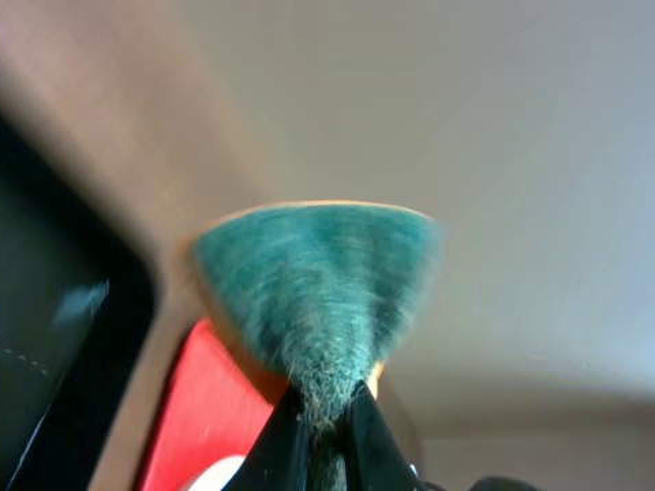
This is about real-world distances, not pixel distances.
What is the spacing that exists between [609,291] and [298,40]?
0.564 metres

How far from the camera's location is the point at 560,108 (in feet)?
1.404

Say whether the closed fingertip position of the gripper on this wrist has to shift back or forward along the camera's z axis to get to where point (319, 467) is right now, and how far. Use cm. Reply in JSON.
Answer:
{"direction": "back", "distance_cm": 1.8}

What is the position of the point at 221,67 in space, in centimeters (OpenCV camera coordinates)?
(-10.2, -17.2, 42.8)

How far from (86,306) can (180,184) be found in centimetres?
13.2

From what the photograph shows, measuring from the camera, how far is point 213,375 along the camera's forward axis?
1.091ft

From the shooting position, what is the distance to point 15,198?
0.666 ft

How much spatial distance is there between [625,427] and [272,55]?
3.646 ft

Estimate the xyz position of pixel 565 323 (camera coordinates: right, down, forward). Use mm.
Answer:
(390, 128, 719)

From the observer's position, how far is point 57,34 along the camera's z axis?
0.812ft

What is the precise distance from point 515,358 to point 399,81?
0.613 meters

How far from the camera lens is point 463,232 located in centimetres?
57.5

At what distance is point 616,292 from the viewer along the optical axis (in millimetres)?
646

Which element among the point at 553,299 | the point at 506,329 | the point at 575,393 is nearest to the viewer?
the point at 553,299

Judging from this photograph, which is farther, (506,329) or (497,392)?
(497,392)

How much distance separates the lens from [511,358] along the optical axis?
82.4 cm

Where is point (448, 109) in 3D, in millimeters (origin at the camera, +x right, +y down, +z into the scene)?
(120, -135, 441)

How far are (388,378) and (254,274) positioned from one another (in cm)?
90.1

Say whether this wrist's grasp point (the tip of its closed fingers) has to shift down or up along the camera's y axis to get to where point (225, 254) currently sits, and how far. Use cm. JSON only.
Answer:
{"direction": "up", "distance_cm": 3.2}

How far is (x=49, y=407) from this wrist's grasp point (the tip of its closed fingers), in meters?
0.169

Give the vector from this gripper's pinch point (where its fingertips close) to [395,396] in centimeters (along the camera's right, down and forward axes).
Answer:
(15.0, 30.1, 88.5)

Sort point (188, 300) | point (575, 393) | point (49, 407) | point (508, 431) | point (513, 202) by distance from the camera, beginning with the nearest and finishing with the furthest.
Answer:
point (49, 407) → point (188, 300) → point (513, 202) → point (575, 393) → point (508, 431)

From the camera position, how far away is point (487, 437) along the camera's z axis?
1.123m

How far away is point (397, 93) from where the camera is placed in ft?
1.420

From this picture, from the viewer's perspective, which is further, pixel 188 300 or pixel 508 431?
pixel 508 431

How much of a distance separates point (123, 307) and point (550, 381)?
34.97 inches

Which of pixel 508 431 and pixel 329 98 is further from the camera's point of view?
pixel 508 431
